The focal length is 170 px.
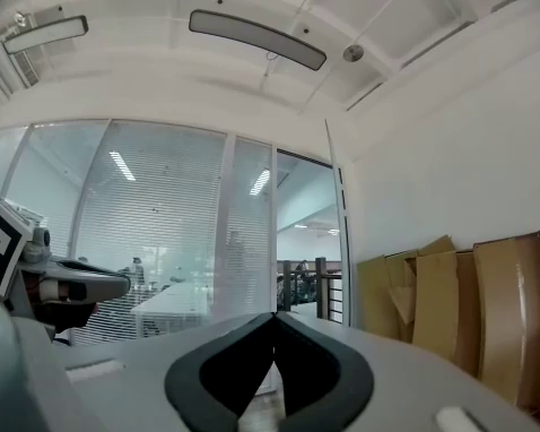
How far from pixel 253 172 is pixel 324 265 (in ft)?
3.46

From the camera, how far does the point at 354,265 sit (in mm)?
1607

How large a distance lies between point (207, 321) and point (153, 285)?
1.446ft

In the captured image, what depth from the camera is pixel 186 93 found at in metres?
1.39

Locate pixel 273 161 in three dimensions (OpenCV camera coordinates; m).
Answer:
(0.034, -0.512, 1.564)

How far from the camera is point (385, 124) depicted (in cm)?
165.3

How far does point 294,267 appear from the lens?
140.8cm

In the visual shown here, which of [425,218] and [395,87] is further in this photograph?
[395,87]

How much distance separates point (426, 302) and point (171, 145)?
2.18 metres

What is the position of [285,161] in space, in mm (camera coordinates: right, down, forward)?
(147, -542, 1650)

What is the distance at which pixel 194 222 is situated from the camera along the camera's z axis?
3.846 ft

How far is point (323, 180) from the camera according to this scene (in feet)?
5.87

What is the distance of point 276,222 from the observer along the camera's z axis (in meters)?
1.41

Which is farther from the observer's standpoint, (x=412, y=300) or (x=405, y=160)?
(x=405, y=160)

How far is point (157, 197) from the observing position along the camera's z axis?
110.8cm

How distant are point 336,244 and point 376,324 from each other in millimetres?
829

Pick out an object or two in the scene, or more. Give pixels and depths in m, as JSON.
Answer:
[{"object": "door", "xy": [249, 234], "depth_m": 1.310}]
